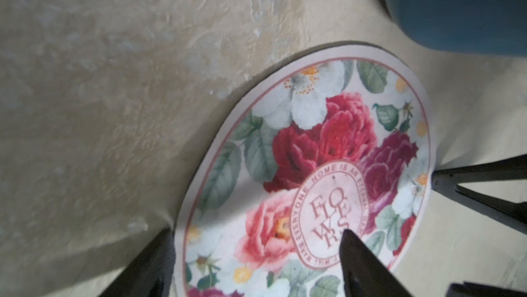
the rose-printed coaster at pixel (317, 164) along-axis offset from the fingertips (cm):
2.8
the rose-printed coaster left/right of gripper:
right
Up or down in image to aim the jaws at the rose-printed coaster:
up
